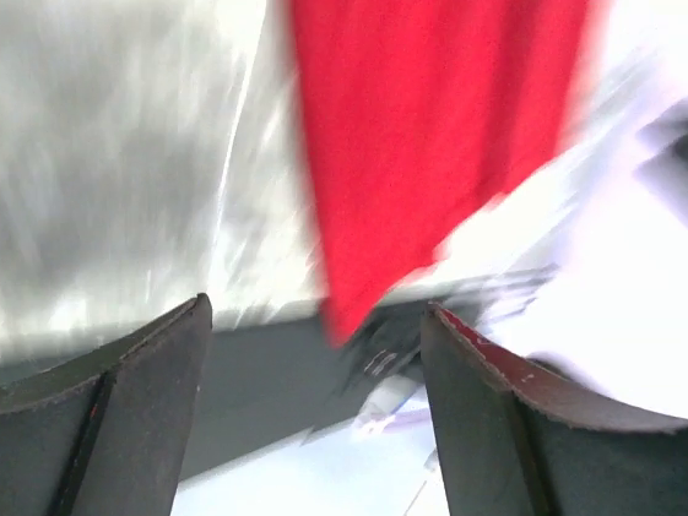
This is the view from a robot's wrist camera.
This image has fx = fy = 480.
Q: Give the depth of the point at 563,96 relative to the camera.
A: About 40.5 centimeters
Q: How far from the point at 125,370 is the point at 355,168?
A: About 18.9 centimeters
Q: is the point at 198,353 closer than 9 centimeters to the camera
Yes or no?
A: No
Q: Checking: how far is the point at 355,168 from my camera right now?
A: About 25.9 centimeters
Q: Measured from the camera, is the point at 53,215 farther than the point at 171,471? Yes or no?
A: Yes
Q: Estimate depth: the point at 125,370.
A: About 9.0 centimeters
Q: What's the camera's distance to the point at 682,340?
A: About 55.8 centimeters
